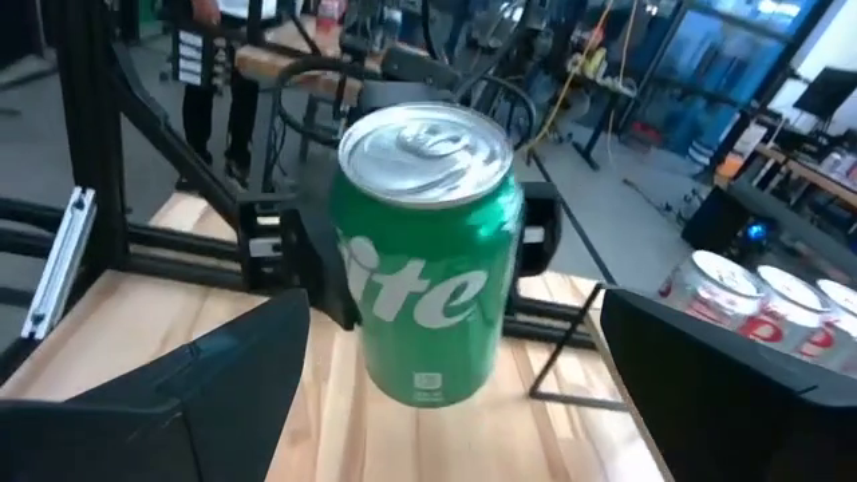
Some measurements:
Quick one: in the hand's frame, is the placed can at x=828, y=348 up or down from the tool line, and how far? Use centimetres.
Down 15.9 centimetres
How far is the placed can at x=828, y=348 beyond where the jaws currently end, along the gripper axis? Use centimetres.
20.8 centimetres
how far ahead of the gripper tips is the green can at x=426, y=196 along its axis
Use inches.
1.5 inches
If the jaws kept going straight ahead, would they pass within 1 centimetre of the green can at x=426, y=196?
No
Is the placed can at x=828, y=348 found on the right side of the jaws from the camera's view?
Yes
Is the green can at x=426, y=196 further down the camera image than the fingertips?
No
